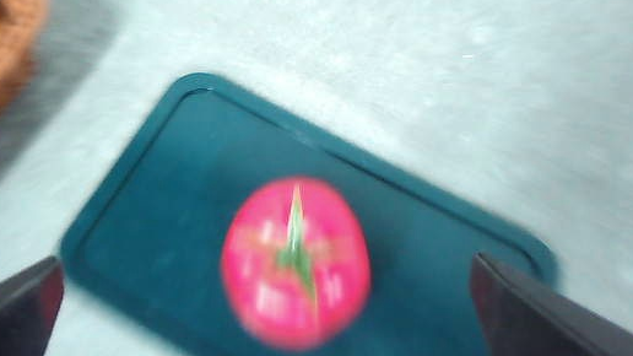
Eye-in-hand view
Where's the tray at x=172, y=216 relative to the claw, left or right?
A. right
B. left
B
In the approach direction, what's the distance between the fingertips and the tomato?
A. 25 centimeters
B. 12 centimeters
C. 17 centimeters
B
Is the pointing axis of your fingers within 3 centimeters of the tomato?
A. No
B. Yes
A
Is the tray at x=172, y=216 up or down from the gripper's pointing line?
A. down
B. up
A
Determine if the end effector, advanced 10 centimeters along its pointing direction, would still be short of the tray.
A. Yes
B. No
A
